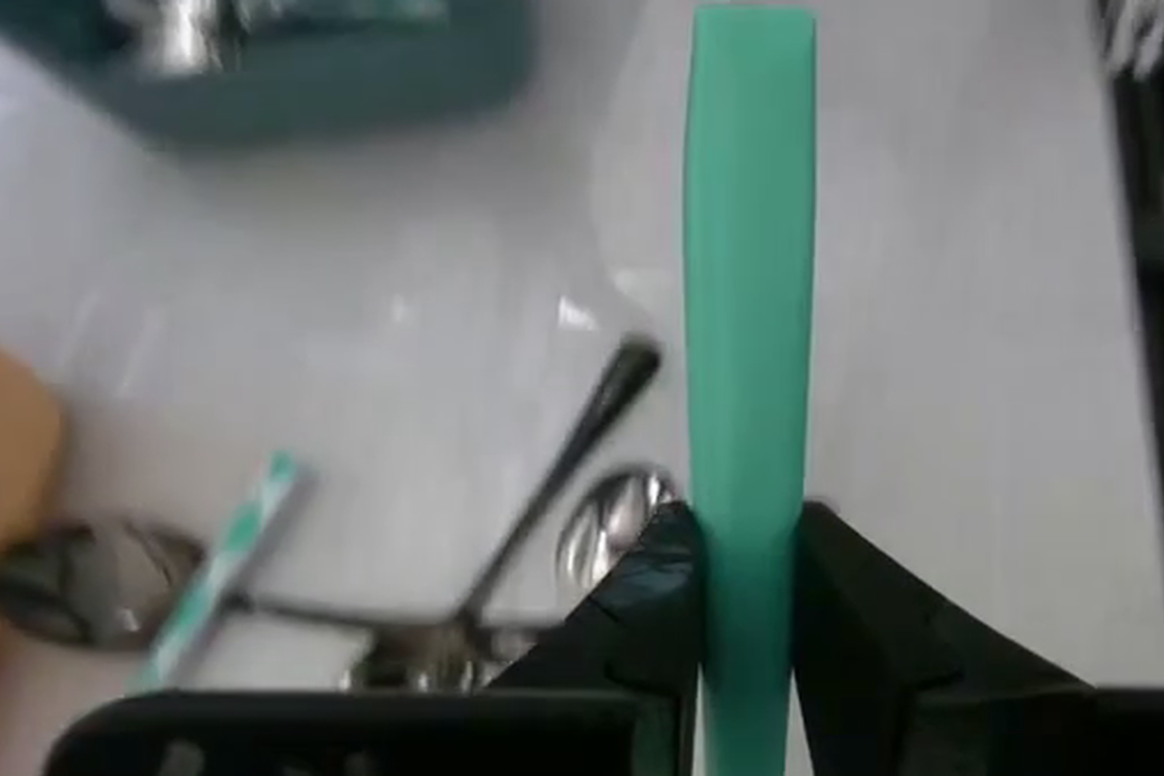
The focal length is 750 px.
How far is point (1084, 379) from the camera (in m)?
0.27
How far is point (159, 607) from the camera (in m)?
0.24
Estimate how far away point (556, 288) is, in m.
0.29
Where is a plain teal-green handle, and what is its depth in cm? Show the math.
Position in the image: (751, 92)
Endpoints: (689, 407), (804, 407)
Apparent span = 804 - 689 = 115 px
Physical span ≈ 1.4 cm
Depth = focal length · physical span / apparent span = 750 · 1.4 / 115 = 9.1 cm
